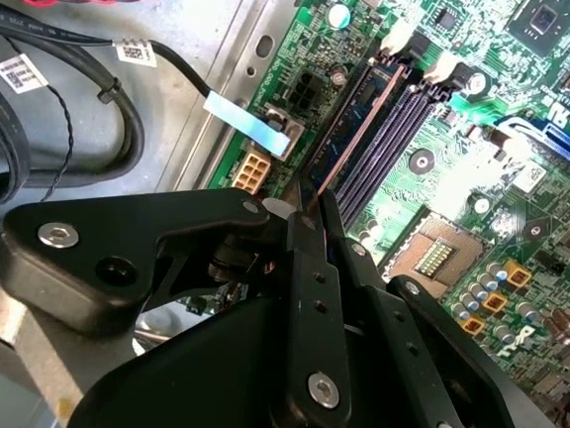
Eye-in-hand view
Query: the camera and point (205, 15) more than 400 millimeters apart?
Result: No.
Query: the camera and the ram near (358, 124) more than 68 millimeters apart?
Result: Yes.
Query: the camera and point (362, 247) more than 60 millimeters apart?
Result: Yes.
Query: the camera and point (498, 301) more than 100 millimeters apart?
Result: Yes.
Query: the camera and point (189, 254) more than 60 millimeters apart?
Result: Yes.
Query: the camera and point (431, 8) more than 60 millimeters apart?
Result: Yes.
